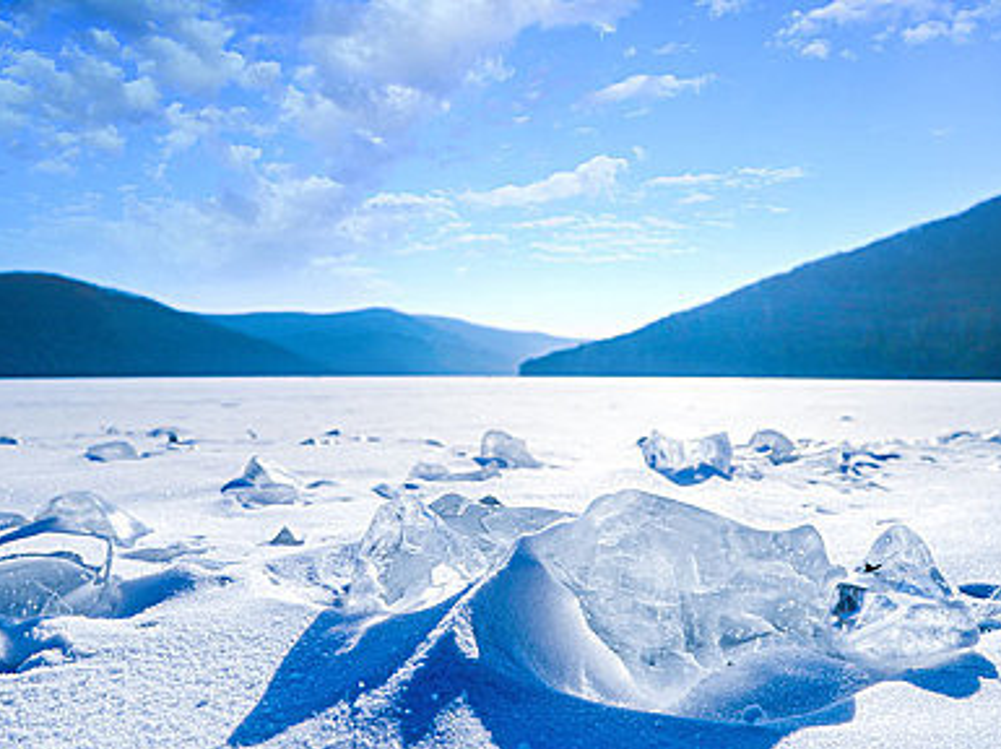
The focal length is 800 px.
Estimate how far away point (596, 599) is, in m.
0.854
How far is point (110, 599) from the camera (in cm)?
99.4
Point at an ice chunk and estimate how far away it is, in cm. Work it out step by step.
Pixel: (651, 599)
Endpoints: (474, 617), (841, 573)
Size in pixels = √((841 - 474)² + (617 - 573)²) = 370 px
Real size ≈ 40.0 cm
Distance from the camera = focal length · real size / size in pixels = 800 · 40.0 / 370 = 86.5 cm
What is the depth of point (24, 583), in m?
1.011
